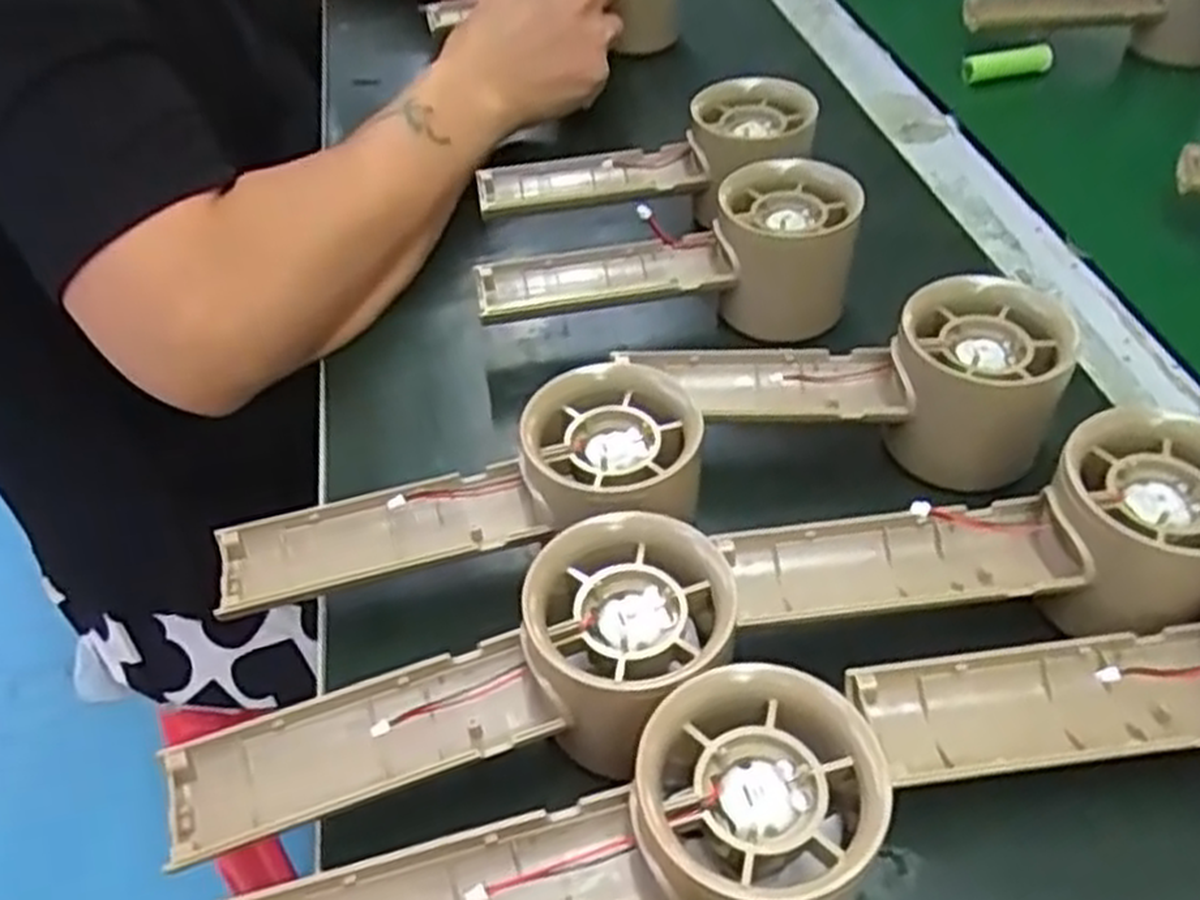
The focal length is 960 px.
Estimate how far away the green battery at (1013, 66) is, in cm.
56.2
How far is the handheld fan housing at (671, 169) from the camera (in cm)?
45.1
